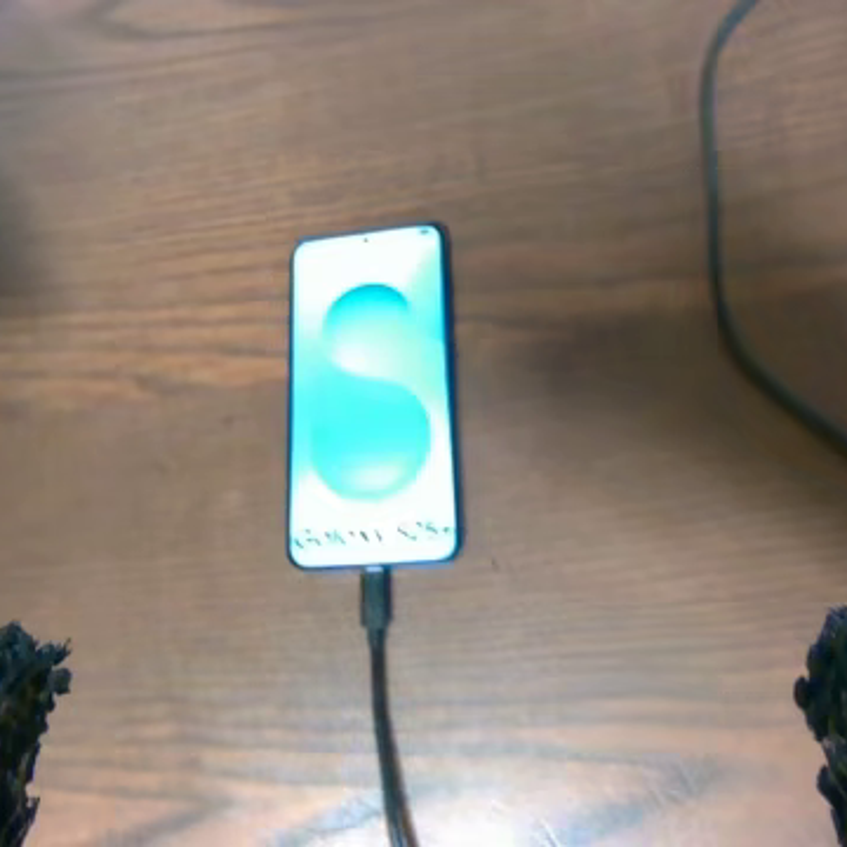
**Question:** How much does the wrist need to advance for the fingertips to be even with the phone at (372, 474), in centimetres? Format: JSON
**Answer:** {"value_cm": 22}

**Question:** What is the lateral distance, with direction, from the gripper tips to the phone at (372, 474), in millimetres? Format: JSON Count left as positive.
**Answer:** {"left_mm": 17}

